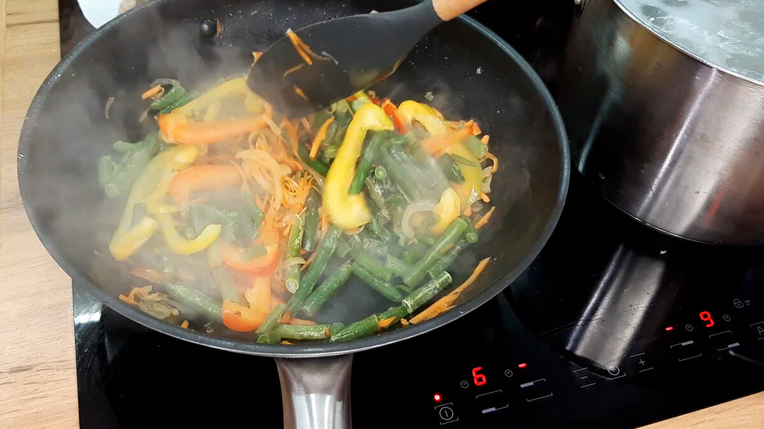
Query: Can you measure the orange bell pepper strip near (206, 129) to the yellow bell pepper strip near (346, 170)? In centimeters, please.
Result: 9.0 centimetres
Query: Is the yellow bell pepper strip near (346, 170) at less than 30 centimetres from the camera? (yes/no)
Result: no
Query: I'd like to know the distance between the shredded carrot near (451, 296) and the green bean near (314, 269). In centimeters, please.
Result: 7.7 centimetres
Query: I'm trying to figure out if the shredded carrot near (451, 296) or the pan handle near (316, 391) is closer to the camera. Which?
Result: the pan handle
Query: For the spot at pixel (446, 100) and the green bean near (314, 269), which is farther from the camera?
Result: the spot at pixel (446, 100)
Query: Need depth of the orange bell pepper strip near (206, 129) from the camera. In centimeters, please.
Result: 46.7 centimetres
